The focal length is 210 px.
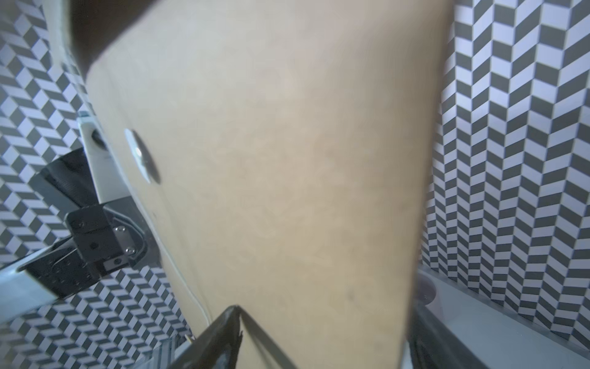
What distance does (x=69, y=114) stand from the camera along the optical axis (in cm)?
45.0

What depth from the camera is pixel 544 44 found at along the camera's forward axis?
9.61 inches

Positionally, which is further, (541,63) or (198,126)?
(541,63)

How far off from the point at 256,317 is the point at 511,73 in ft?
1.348

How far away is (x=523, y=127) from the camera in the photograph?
11.79 inches

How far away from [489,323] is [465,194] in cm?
28.3

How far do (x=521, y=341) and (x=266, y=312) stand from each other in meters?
0.609

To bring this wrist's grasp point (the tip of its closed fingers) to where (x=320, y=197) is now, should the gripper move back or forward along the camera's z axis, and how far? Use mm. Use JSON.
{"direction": "back", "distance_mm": 47}

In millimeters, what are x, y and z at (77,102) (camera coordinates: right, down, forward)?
(-505, -183, 451)

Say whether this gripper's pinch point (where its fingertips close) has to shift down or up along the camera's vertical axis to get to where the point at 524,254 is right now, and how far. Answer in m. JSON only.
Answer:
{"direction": "down", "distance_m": 0.057}

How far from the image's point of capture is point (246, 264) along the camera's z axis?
80mm

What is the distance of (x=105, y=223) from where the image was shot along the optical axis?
7.71 inches

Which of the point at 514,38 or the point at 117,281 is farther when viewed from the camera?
the point at 117,281

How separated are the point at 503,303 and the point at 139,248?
0.672 meters

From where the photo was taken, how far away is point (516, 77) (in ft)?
0.916

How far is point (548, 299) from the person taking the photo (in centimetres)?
37.7

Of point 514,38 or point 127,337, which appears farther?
point 127,337

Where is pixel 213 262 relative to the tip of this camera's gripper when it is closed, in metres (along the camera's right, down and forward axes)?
(-0.051, -0.019, 0.006)

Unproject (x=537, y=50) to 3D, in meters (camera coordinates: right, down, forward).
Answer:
(0.281, -0.163, 0.251)

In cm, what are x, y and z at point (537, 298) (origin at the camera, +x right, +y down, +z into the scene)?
(44.2, 19.0, 39.2)

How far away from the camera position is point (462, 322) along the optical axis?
0.473 meters

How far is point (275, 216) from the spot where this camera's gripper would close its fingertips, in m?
0.060

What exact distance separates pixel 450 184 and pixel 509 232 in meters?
0.125

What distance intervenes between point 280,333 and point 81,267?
23.3 cm

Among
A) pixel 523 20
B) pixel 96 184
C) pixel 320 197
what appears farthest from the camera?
pixel 523 20

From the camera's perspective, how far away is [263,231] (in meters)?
0.063

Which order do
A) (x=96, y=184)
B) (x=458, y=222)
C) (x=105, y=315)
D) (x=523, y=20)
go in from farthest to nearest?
(x=105, y=315), (x=458, y=222), (x=523, y=20), (x=96, y=184)
